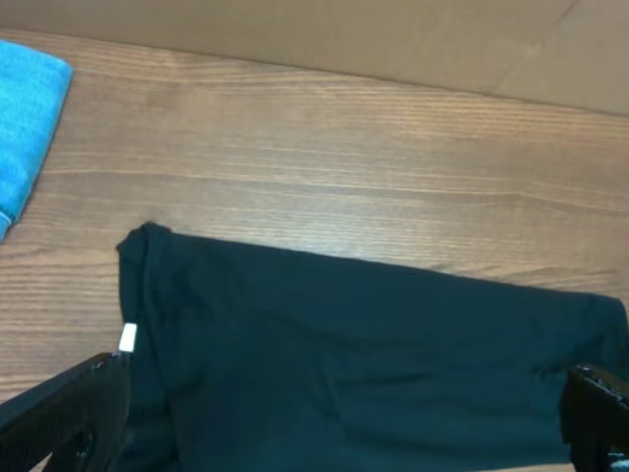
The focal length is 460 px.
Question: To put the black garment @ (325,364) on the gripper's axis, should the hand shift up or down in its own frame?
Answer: Down.

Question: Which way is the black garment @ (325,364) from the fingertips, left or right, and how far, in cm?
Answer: Left: 2.4 cm.

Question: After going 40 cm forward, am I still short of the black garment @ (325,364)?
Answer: No.

